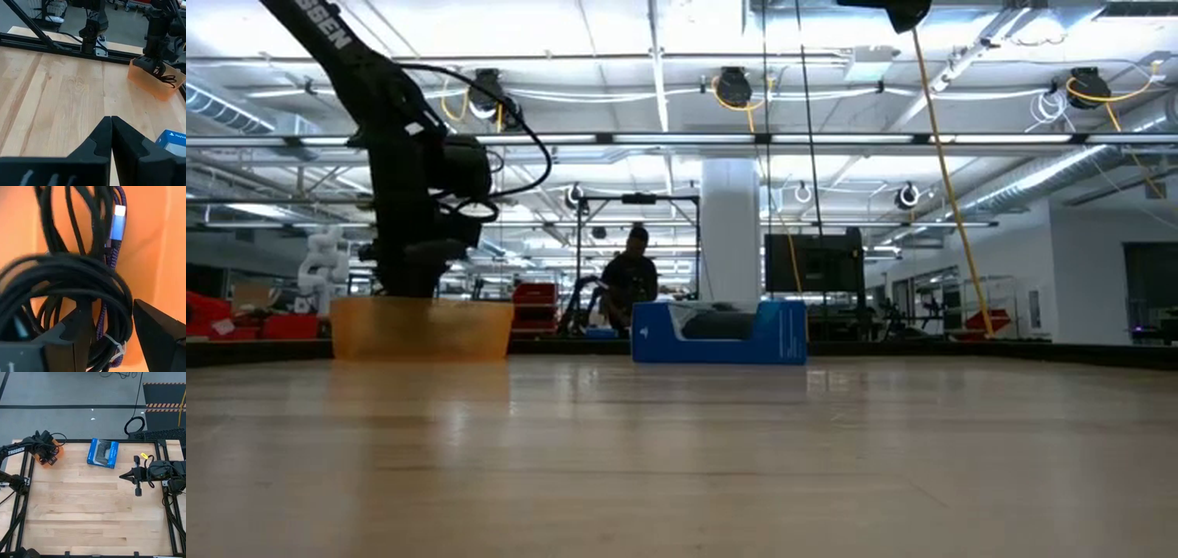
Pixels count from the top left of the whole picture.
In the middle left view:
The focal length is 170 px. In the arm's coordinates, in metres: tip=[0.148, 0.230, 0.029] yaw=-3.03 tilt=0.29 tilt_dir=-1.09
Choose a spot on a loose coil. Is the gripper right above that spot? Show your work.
Loose coil: pixel (55, 274)
Where the gripper would land: (113, 309)
Offset right in the image ≈ -0.034 m
Offset up in the image ≈ 0.024 m
Image right, in the arm's axes = (cos(yaw), sin(yaw)) = (cos(-3.03), sin(-3.03)) = (-0.994, -0.111)
Image up, in the arm's axes = (-sin(yaw), cos(yaw)) = (0.111, -0.994)
Move = offset right × image right + offset up × image up = -0.034 × (-0.994, -0.111) + 0.024 × (0.111, -0.994) = (0.036, -0.020) m
Goal = tip + move = (0.148, 0.230) + (0.036, -0.020) = (0.184, 0.210) m
Length of the move = √(0.036² + (-0.020)²) = 0.041 m
Lined up (within 0.02 m)? 0.041 ≥ 0.02, so no
